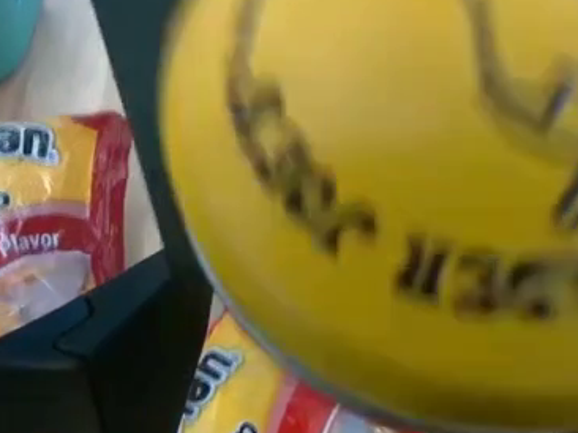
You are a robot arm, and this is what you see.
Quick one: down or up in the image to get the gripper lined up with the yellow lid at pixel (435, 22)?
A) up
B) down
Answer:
A
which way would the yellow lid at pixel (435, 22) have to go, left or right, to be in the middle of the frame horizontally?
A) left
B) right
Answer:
A
